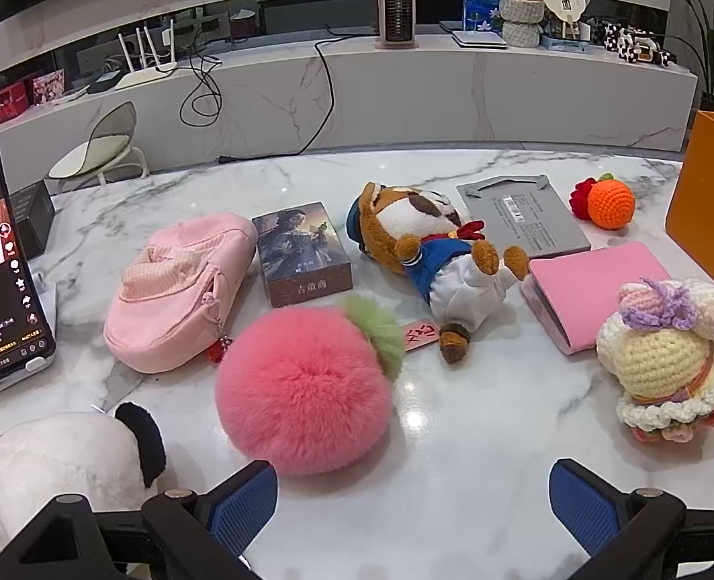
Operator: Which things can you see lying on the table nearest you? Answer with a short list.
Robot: Pink pouch, illustrated box, plush toys, pink fluffy ball, grey flat item, pink folder, orange crochet ball, crochet doll, phone
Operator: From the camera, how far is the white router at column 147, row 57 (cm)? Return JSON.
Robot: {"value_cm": 146.2}
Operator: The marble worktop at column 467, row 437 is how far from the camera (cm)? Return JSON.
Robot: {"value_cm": 24.6}
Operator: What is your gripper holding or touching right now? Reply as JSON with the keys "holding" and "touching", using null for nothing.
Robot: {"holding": null, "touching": null}
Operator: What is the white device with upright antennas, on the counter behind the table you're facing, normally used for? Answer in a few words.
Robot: Providing a Wi-Fi connection
